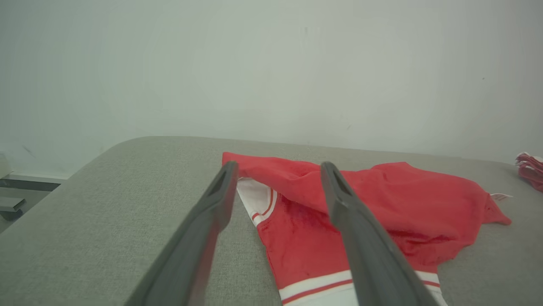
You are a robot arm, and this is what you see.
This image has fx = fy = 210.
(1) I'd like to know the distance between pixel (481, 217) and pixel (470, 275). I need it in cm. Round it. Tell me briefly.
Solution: The distance of pixel (481, 217) from pixel (470, 275) is about 9 centimeters.
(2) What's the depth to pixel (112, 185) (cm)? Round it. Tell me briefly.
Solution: Pixel (112, 185) has a depth from the camera of 31 centimeters.
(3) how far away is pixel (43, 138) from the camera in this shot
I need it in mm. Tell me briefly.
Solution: Looking through the camera, pixel (43, 138) is about 643 millimeters away.
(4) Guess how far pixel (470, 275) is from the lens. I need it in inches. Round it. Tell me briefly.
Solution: In camera coordinates, pixel (470, 275) has a depth of 9 inches.
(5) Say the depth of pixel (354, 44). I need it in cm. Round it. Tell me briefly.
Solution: Pixel (354, 44) has a depth from the camera of 55 centimeters.
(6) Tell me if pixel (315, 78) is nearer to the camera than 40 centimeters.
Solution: No
